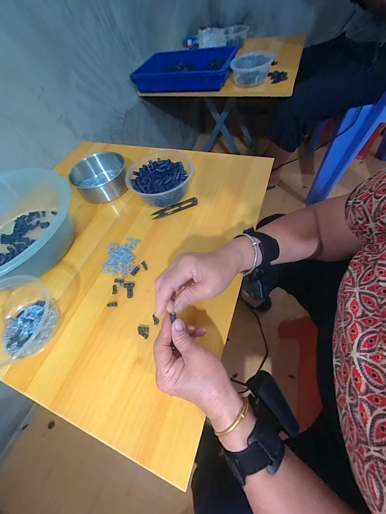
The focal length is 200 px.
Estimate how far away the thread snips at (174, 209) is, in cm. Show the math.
Edge pixels: (151, 217), (198, 200)
Real span ≈ 10.4 cm
Apparent span = √((198 − 151)² + (217 − 200)²) = 50 px
Distance = focal length × real span / apparent span = 200 × 10.4 / 50 = 41.6 cm
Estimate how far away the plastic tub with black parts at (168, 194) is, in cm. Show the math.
Edge pixels: (125, 177), (192, 177)
Real span ≈ 14.6 cm
Apparent span = 192 − 125 = 67 px
Distance = focal length × real span / apparent span = 200 × 14.6 / 67 = 43.6 cm
